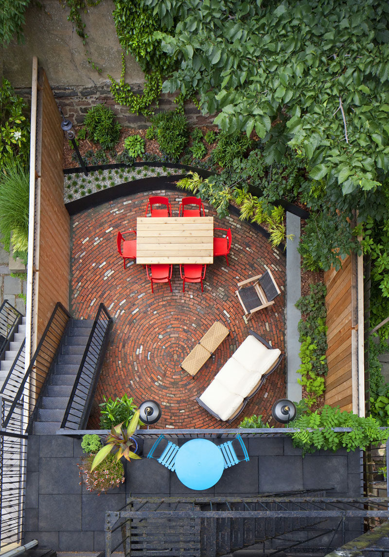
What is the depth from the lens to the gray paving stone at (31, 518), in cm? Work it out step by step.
Edge pixels: (31, 506), (30, 531)
True span parallel to the image plane ~ 37.2 cm
Apparent span = sqrt((31 - 30)**2 + (531 - 506)**2) = 25 px
Focal length ~ 410 px
Depth = focal length * true span / apparent span = 410 * 37.2 / 25 = 610.1 cm
